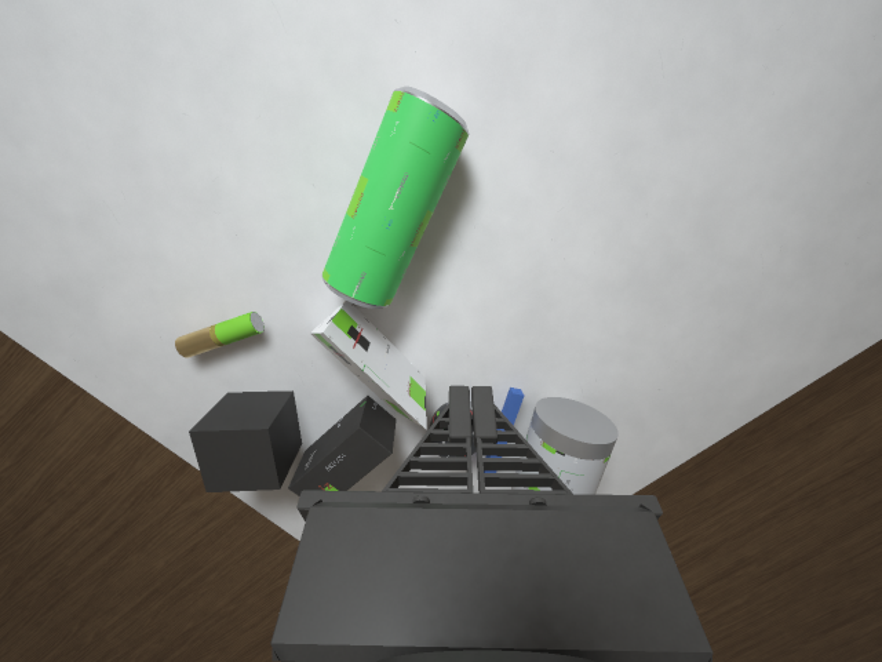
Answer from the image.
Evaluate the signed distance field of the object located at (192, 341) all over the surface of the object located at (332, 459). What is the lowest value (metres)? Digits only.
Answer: 0.10
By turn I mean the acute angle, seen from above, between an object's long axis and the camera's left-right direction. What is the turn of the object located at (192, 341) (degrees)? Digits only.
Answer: 18
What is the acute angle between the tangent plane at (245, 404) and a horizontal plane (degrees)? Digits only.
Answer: 90
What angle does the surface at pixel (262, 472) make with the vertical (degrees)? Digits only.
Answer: 90
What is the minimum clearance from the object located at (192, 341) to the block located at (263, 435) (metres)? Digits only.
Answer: 0.04
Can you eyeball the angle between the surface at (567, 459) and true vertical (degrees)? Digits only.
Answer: 65
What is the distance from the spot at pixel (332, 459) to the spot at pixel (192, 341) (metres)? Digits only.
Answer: 0.14
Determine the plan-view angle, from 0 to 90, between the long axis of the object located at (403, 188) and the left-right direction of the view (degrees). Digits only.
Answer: 64
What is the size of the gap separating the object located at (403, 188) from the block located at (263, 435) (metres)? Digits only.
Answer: 0.11
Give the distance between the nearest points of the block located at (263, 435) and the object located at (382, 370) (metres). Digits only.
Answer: 0.05
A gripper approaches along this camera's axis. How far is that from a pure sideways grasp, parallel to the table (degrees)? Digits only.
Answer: 70
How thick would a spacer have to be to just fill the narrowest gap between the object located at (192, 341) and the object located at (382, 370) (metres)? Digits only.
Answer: 0.04
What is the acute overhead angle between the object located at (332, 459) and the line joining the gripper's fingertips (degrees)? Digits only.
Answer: 43
